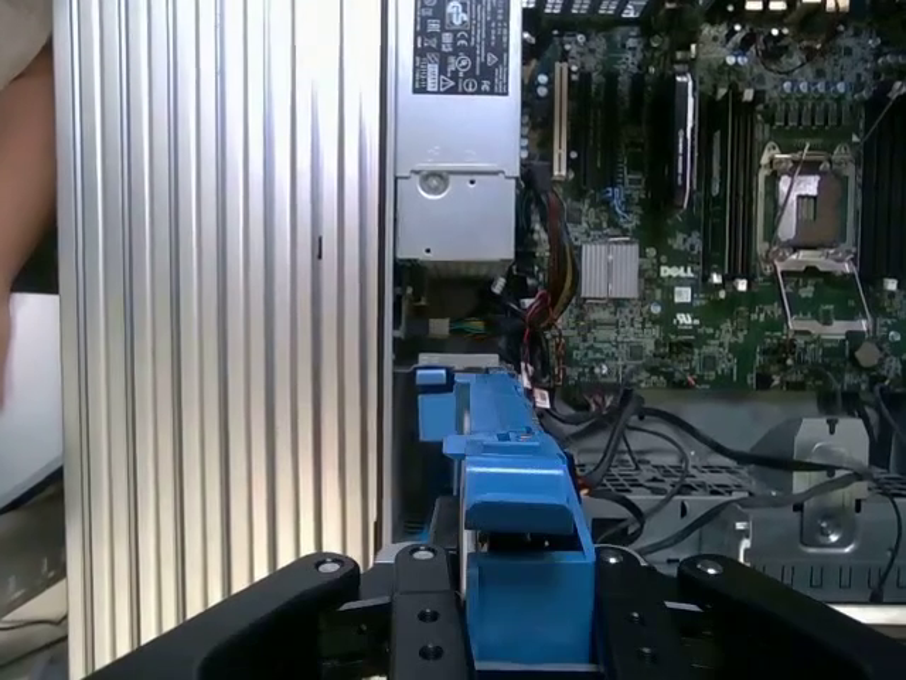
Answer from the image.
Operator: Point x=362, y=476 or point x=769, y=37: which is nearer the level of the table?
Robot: point x=362, y=476
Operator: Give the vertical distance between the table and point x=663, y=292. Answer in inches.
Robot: 0.9 inches
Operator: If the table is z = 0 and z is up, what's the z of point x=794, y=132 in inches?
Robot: 1.1 inches
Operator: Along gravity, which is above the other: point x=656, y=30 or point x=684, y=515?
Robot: point x=684, y=515
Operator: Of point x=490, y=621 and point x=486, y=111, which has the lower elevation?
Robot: point x=486, y=111
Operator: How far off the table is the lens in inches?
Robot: 18.1 inches
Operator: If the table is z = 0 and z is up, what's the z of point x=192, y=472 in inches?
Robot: 0.0 inches
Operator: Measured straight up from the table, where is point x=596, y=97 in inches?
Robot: 1.1 inches
